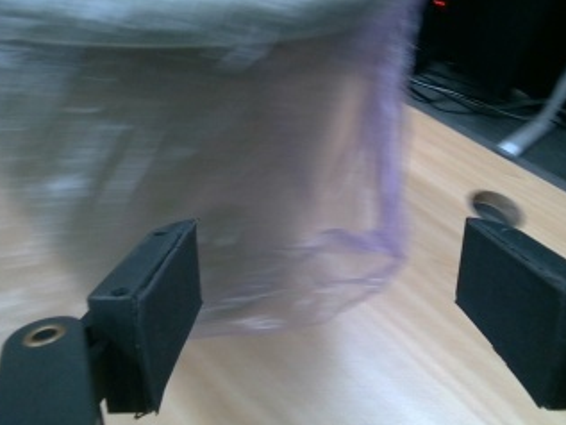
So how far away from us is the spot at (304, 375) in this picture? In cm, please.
23.1 centimetres
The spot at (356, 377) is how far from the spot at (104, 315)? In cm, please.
20.0 centimetres
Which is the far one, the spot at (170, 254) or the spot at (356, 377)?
The spot at (356, 377)
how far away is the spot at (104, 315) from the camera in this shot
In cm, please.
6.7 centimetres
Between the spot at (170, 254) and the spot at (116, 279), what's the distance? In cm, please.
1.3 centimetres
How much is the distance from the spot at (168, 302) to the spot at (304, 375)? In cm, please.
17.5 centimetres
